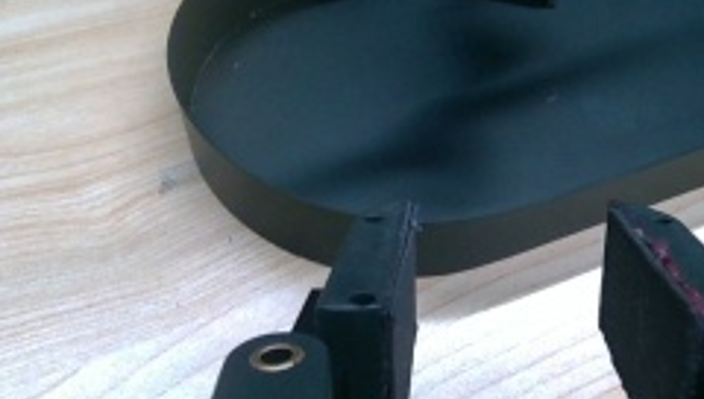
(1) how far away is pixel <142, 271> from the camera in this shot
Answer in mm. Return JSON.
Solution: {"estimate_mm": 197}
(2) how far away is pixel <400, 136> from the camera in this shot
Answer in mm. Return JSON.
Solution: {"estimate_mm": 228}
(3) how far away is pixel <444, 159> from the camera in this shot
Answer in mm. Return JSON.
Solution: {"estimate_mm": 222}
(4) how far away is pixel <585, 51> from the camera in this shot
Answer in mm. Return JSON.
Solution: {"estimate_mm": 260}
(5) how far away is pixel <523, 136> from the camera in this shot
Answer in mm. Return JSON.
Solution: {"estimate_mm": 229}
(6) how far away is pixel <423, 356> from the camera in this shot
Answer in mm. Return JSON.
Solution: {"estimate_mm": 179}
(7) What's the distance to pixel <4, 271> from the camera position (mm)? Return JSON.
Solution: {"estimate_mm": 197}
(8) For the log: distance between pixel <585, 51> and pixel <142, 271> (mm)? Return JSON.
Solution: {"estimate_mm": 191}
